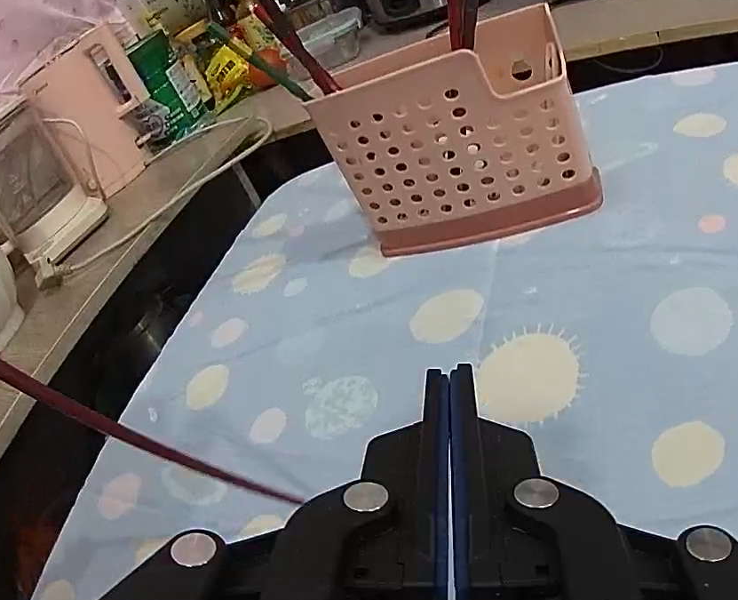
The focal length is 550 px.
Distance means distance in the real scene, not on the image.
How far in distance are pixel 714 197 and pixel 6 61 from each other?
1.058 m

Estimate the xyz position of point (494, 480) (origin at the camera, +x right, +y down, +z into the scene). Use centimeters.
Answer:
(2.0, 3.0, 8.7)

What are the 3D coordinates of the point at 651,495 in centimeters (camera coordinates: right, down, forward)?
(12.2, 9.1, 21.2)

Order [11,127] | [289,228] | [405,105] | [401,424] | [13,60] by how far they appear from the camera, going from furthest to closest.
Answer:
[13,60] → [11,127] → [289,228] → [405,105] → [401,424]

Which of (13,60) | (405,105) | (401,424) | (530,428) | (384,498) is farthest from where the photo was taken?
(13,60)

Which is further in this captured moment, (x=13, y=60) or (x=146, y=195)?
(x=13, y=60)

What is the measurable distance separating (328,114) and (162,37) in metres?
0.672

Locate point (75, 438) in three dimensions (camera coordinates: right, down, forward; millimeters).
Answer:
(-464, 222, 758)

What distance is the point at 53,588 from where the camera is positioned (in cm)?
33.2

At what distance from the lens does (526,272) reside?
1.185 ft

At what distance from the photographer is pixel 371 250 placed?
1.568 ft

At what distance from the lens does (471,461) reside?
0.091 meters

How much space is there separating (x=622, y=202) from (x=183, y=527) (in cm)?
38.2

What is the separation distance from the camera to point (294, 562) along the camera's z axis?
69 millimetres

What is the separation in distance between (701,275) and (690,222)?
0.053 m

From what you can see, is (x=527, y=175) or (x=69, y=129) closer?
(x=527, y=175)

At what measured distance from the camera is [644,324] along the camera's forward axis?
28.1 cm

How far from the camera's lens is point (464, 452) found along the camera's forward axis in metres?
0.094

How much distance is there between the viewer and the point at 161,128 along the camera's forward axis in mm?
911

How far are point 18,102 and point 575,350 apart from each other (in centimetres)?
76.0

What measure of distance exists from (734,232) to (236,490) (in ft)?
1.179

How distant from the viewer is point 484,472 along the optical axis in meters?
0.089

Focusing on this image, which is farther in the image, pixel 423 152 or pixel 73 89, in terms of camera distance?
pixel 73 89
